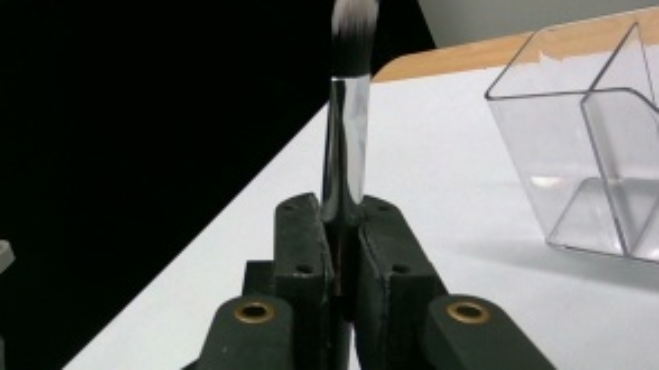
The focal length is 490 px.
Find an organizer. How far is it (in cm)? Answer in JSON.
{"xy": [628, 95], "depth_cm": 17.7}
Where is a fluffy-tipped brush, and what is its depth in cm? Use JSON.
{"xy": [357, 3], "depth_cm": 7.9}
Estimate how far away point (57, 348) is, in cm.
119.1
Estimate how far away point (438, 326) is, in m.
0.07
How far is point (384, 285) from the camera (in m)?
0.08
